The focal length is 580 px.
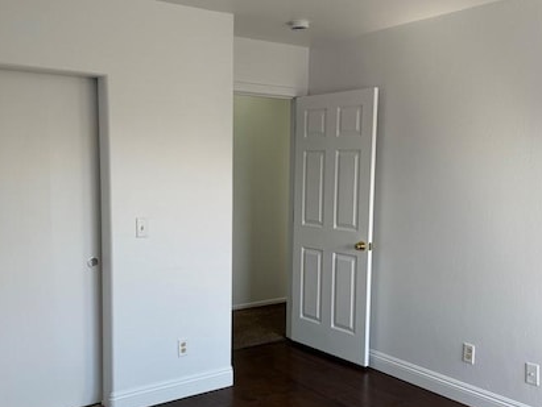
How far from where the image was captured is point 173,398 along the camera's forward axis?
140 inches

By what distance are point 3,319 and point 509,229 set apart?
287cm

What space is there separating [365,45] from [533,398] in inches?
99.1

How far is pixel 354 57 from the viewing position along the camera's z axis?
4.25 metres

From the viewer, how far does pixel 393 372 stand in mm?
4023

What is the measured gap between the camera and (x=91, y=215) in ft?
11.0

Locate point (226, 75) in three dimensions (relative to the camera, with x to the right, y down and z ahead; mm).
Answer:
(-286, -807, 3691)

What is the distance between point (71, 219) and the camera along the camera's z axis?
3.30 m

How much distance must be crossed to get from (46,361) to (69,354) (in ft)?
0.43

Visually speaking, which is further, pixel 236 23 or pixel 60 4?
pixel 236 23

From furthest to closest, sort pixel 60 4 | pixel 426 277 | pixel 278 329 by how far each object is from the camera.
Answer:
pixel 278 329, pixel 426 277, pixel 60 4

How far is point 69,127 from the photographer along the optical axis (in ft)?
10.7

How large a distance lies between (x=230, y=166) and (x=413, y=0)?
1.46 metres

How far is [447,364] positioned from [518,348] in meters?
0.51

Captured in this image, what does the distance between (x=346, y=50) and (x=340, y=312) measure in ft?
6.34

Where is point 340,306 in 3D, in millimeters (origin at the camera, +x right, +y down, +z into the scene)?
(516, 764, 4270)

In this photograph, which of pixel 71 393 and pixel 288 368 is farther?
pixel 288 368

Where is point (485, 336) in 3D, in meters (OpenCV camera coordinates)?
(1.28, 0.80, 3.46)

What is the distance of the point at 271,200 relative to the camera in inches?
235

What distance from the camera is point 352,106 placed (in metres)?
4.12

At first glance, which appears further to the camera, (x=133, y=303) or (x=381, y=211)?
(x=381, y=211)

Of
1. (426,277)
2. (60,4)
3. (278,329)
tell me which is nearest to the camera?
(60,4)

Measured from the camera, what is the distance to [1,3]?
2.86 m
